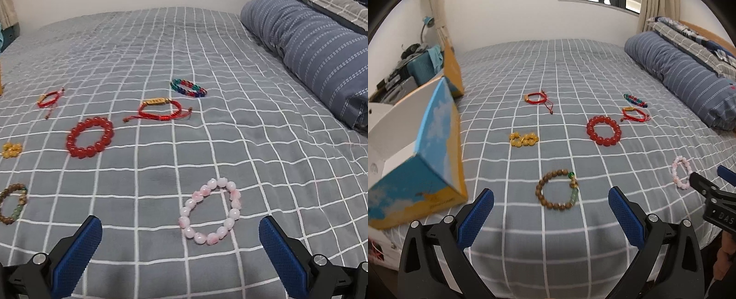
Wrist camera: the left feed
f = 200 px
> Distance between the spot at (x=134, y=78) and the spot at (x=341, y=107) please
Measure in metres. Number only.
0.444
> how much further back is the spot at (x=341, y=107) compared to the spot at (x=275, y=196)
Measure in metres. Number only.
0.093
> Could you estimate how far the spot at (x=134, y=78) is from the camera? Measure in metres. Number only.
0.387
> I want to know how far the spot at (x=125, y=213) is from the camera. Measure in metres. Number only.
0.185
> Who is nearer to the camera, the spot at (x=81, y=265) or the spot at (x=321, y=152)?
spot at (x=81, y=265)
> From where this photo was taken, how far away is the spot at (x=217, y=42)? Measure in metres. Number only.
0.643
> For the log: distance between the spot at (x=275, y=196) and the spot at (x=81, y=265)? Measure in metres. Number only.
0.209
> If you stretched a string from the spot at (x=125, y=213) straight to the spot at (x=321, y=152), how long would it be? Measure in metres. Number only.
0.294
